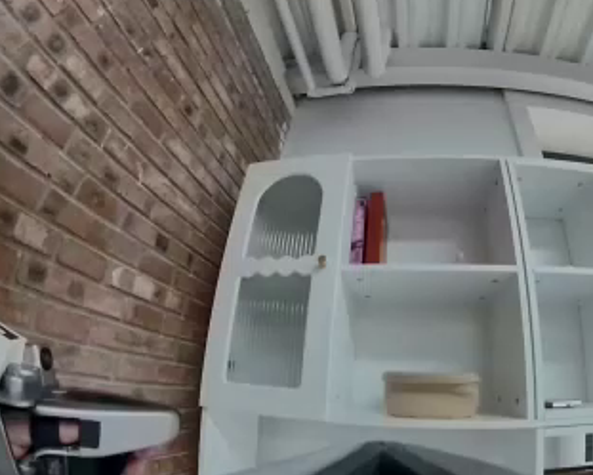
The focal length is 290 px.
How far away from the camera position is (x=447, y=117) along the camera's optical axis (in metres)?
1.21

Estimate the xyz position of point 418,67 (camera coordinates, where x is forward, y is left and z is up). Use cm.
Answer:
(126.2, -52.1, 84.5)

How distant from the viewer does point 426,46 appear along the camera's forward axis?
52.08 inches

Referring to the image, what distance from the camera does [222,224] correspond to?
0.96 m

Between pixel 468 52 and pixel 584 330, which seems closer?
pixel 584 330

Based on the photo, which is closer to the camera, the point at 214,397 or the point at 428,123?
the point at 214,397

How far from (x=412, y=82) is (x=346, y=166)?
3.084 ft

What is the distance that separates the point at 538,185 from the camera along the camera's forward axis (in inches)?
24.88

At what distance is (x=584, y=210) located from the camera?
570 mm

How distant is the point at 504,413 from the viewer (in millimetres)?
453

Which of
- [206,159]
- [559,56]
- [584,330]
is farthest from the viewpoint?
[559,56]

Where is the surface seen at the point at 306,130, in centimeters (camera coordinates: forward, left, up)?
(141.1, -3.0, 50.7)

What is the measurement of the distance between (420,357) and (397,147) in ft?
2.89

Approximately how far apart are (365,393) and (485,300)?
16.95 inches

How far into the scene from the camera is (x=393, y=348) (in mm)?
725

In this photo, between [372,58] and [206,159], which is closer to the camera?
[206,159]

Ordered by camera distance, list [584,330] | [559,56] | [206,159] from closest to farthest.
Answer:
[584,330]
[206,159]
[559,56]

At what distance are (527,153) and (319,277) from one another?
1.05 metres

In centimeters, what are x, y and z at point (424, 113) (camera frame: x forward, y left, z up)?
(126.0, -55.6, 60.9)

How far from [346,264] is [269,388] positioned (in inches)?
12.19

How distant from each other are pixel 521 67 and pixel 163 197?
63.36 inches

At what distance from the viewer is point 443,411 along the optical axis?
1.434 ft

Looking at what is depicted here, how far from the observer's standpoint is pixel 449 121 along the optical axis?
1191mm
